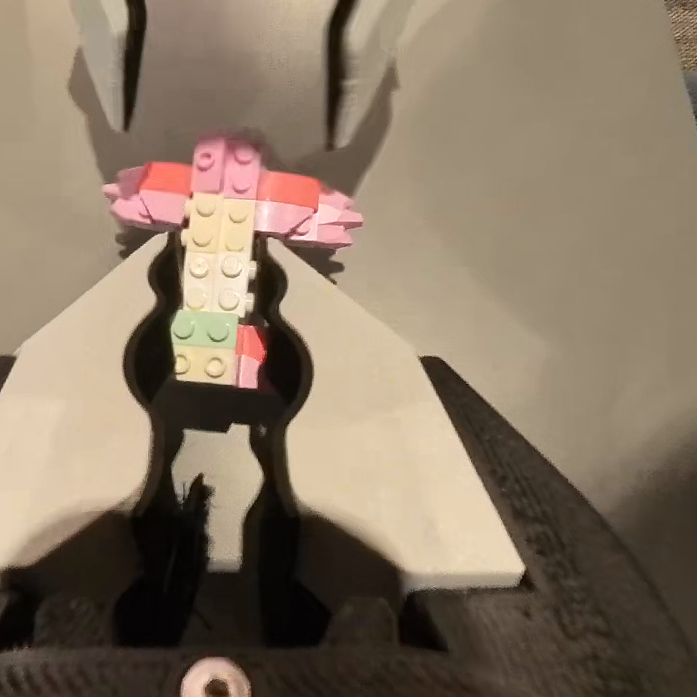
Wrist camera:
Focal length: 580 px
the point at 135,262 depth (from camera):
0.11 metres.
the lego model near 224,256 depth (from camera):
0.14 metres.
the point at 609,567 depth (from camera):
0.08 metres.
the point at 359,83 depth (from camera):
0.12 metres.
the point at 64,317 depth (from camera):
0.09 metres.
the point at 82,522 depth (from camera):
0.06 metres.
